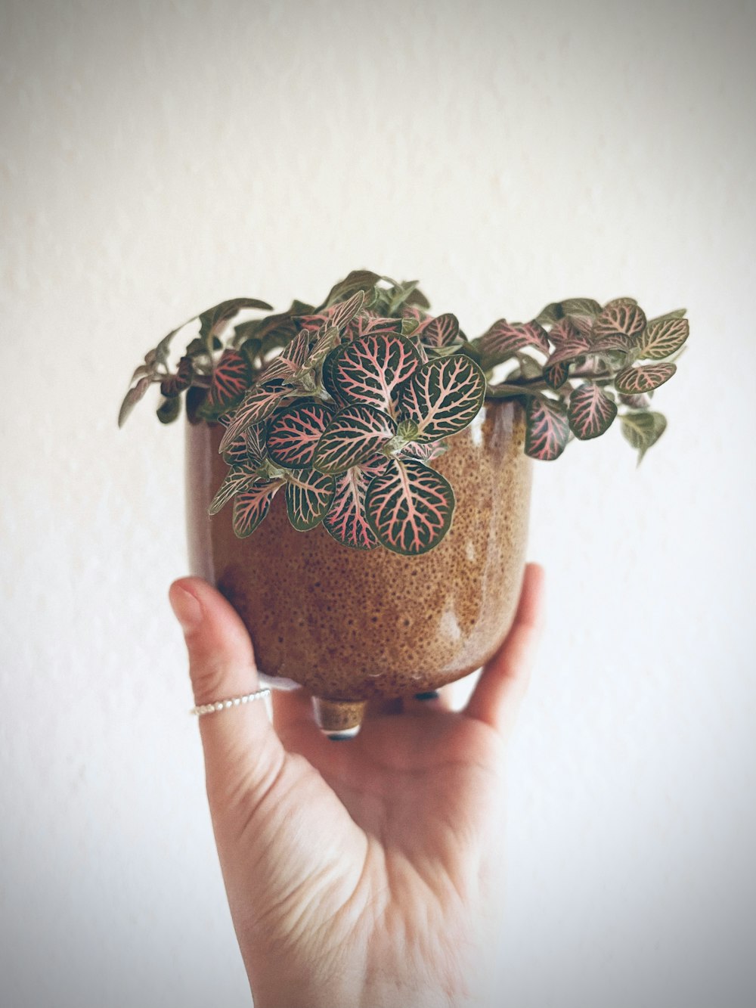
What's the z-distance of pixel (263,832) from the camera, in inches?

Around 9.7 in.

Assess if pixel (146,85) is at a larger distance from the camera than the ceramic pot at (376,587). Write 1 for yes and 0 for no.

1

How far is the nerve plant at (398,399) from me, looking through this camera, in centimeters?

About 19.4 cm from the camera.

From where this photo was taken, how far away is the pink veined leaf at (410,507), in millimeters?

About 185 mm.

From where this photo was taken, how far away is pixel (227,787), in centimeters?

I'd estimate 24.7 cm.

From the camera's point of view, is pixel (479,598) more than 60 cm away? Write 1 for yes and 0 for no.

0

